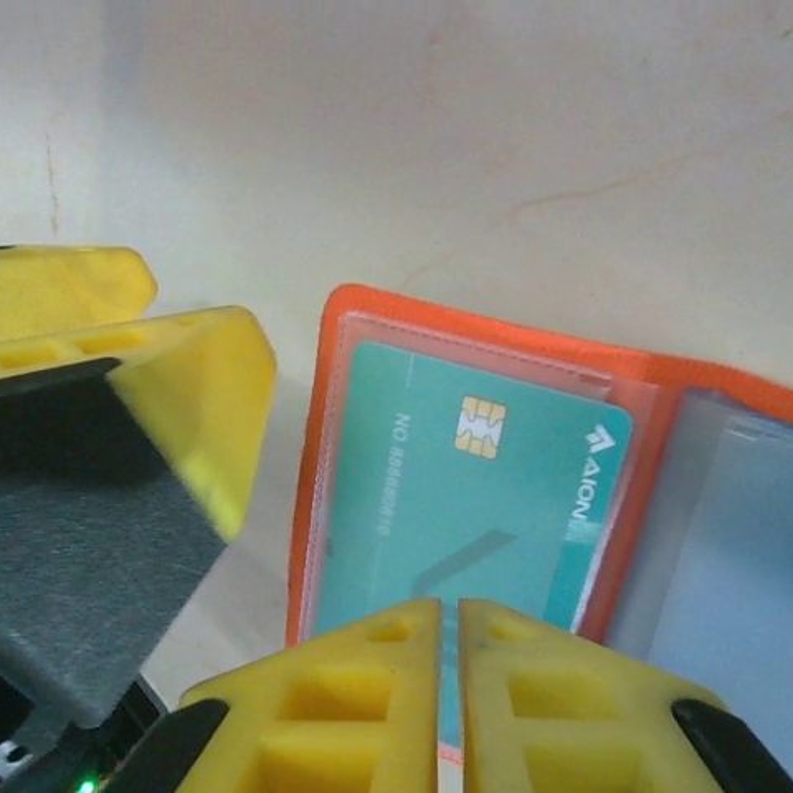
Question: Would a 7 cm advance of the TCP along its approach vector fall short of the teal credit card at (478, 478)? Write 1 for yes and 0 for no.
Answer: 0

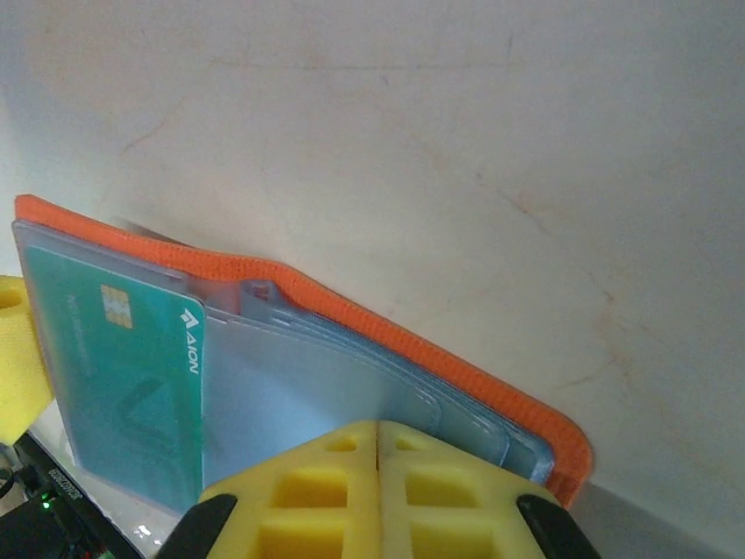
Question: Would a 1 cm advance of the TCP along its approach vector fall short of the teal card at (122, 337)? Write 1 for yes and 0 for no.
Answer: 1

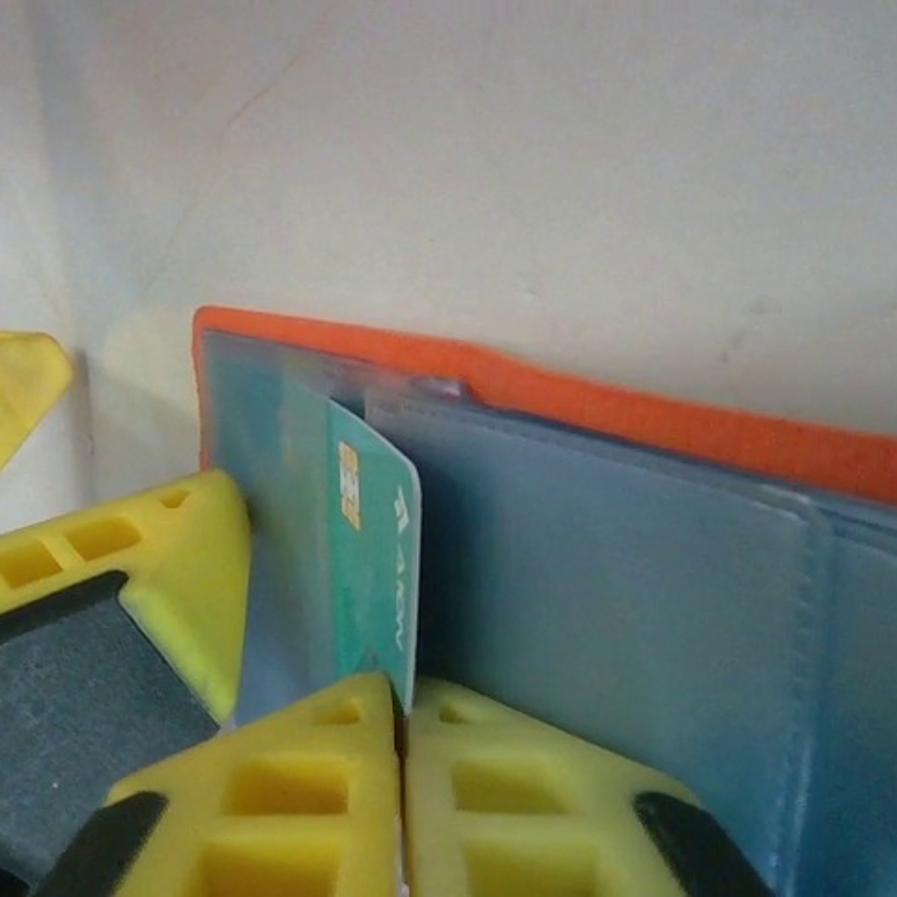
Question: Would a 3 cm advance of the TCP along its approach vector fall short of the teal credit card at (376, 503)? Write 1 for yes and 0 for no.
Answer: 0

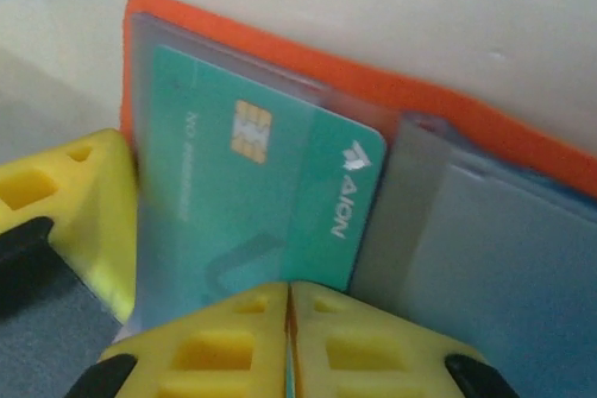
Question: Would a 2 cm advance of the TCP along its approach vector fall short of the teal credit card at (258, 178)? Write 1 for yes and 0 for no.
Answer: 0

